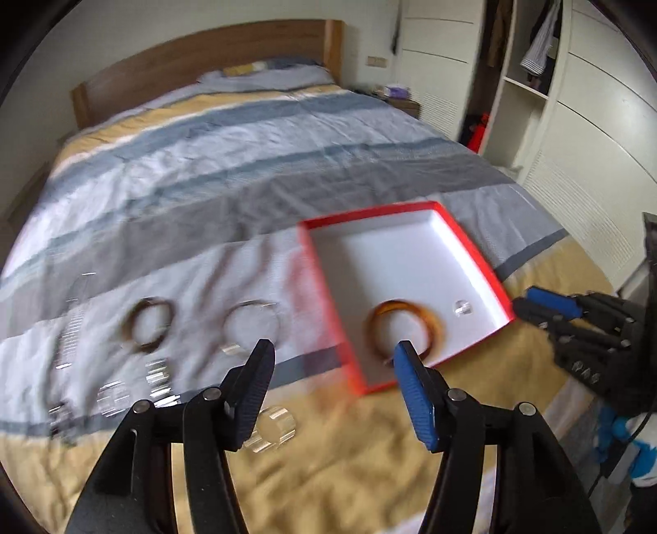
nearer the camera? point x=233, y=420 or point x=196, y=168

Point x=233, y=420.

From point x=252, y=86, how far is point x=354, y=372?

1.428 m.

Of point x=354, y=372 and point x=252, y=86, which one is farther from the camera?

Point x=252, y=86.

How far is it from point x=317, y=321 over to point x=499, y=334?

0.226 m.

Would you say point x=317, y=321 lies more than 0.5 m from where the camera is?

No.

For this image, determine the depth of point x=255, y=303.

0.277 m.

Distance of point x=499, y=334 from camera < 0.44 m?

Yes.

